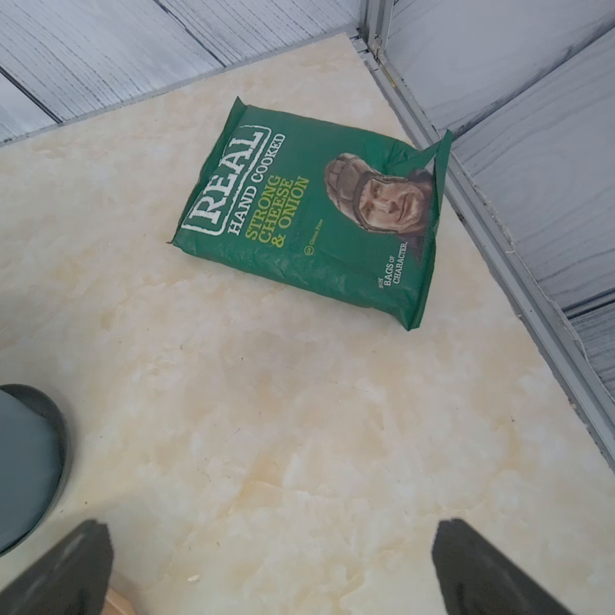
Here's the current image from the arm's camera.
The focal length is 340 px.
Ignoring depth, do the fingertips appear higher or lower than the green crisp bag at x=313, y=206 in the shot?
lower
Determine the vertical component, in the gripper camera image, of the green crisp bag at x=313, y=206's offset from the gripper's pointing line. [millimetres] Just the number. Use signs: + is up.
32
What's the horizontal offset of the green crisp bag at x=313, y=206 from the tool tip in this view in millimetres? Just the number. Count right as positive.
36
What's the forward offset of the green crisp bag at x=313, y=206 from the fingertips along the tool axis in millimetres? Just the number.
273
